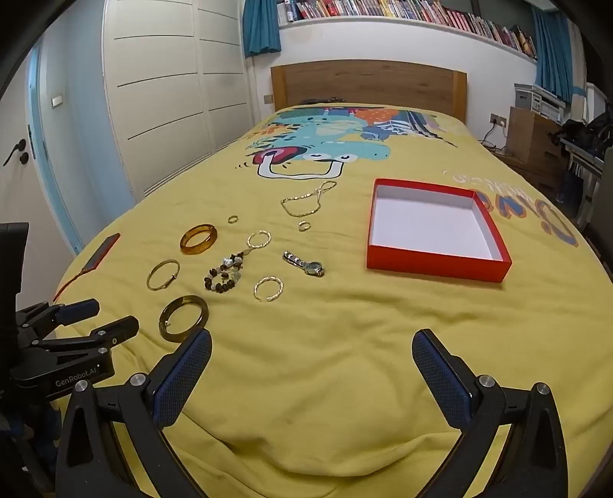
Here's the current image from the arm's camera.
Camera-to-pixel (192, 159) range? 1252 millimeters.
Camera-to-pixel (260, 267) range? 331 millimeters.
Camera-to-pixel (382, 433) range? 149 millimeters.
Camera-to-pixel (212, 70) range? 1145 millimeters.
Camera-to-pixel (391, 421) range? 156 millimeters.
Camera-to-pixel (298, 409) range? 176 millimeters.
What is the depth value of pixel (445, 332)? 215 millimeters.
